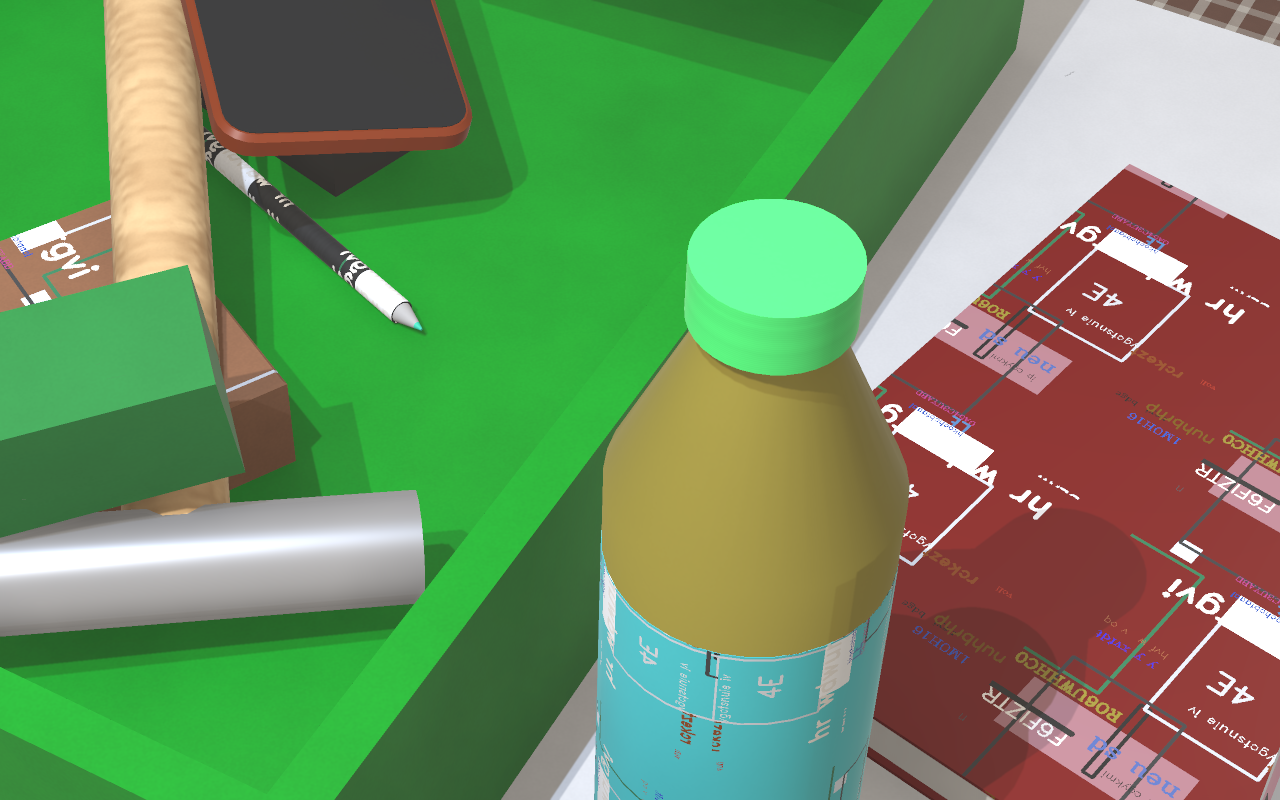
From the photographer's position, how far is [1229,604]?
1.784ft

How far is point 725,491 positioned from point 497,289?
9.75 inches

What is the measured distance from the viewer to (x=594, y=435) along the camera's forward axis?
494 mm

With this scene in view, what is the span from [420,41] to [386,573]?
0.177 m

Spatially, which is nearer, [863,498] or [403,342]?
[863,498]

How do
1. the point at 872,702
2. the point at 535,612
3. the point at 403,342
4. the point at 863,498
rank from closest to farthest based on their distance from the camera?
the point at 863,498 → the point at 872,702 → the point at 535,612 → the point at 403,342

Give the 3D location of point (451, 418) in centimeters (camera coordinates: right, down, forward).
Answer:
(-4.9, 0.5, 59.7)

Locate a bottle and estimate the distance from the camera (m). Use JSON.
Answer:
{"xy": [750, 530], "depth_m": 0.397}

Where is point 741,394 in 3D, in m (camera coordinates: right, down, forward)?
(0.017, -0.001, 0.388)

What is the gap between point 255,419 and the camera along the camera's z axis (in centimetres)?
56.5

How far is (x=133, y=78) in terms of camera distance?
2.000 ft

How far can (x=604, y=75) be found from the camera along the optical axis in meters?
0.702

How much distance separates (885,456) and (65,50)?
0.385m

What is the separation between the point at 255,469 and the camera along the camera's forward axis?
22.70 inches

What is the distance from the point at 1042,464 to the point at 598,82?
203 mm

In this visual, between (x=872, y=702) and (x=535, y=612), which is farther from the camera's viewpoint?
(x=535, y=612)

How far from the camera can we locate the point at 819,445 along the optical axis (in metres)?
0.393

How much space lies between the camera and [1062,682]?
1.725 feet
